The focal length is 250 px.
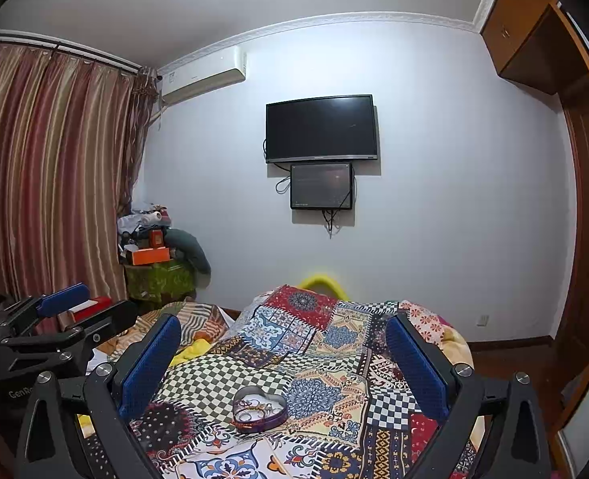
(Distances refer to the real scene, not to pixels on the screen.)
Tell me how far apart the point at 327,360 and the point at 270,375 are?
0.609 ft

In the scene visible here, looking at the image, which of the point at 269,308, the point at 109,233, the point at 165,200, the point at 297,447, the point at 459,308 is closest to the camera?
the point at 297,447

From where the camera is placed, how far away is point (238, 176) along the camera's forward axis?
174.3cm

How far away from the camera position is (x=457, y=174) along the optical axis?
1293mm

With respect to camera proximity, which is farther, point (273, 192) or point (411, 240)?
point (273, 192)

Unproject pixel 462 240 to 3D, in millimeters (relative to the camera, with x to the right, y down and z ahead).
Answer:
(1086, -4, 1331)

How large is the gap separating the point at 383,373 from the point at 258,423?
1.130ft

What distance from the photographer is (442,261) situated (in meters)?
1.389

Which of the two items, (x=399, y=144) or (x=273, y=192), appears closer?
(x=399, y=144)

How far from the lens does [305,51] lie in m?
1.474

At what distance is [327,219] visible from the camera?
1588 millimetres

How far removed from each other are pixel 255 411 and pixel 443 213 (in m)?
1.496

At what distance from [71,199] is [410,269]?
246.4 cm

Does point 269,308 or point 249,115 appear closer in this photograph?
point 269,308

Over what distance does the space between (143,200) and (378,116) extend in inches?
84.17

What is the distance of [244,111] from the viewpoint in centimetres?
167.3

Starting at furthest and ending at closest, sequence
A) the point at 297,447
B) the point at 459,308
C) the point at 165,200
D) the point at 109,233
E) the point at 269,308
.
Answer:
the point at 165,200, the point at 109,233, the point at 459,308, the point at 269,308, the point at 297,447

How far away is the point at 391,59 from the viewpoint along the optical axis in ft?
4.278

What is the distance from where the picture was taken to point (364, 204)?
1.506 m

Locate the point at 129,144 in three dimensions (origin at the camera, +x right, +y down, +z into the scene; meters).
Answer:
(-1.481, -0.884, 1.755)

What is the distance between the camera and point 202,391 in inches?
15.65

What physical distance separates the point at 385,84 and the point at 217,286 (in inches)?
77.76

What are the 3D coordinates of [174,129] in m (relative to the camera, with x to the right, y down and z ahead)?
(-1.069, -1.007, 1.890)
